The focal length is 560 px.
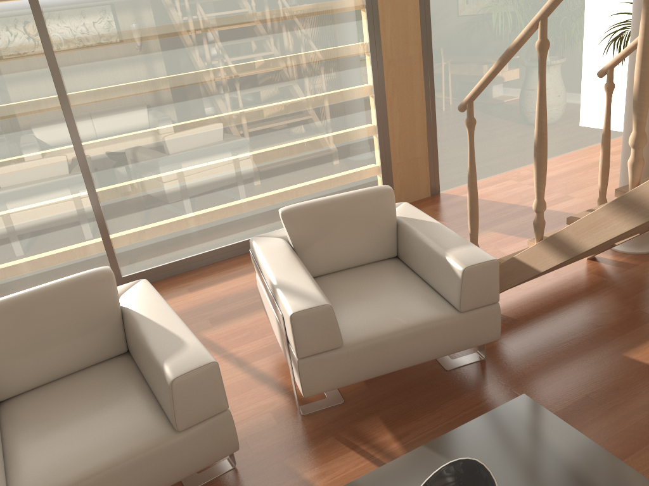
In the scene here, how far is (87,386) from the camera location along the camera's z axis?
6.95 ft

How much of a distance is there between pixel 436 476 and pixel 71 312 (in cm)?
149

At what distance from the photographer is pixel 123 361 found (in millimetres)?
2264

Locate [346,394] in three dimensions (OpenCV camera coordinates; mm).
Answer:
(100, 676, 2504)

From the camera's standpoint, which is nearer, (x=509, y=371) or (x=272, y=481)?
(x=272, y=481)

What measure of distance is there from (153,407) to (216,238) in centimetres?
215

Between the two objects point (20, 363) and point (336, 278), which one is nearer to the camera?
point (20, 363)

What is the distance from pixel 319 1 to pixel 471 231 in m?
2.06

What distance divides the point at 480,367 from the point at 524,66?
3.27m

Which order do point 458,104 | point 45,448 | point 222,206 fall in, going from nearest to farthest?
point 45,448 < point 222,206 < point 458,104

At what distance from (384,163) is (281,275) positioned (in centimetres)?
233

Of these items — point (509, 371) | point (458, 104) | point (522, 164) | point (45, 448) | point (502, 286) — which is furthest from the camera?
point (522, 164)

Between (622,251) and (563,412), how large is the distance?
1.57 metres

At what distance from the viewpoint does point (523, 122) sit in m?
5.03

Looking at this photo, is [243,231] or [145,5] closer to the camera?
[145,5]

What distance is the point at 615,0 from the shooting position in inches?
201

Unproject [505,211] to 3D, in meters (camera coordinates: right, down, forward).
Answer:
(1.37, -0.24, 4.26)

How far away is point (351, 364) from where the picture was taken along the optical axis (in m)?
2.22

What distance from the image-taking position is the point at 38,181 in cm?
341

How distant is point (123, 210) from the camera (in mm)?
3664

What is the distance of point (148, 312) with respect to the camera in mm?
2216

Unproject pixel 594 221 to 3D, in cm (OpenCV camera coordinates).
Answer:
(101, -8, 210)

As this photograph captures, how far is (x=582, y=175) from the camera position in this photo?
4.76 metres
